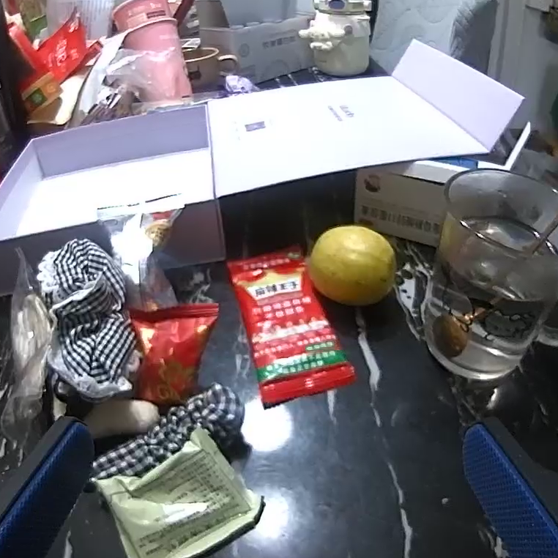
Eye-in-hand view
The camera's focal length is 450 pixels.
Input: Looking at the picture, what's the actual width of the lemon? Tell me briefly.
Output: Looks like 6.0 cm.
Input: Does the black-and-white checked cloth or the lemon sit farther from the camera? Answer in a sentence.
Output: My answer is the lemon.
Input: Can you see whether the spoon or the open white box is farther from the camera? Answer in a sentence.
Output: My answer is the open white box.
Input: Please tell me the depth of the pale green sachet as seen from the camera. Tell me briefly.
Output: Depth: 20.0 cm.
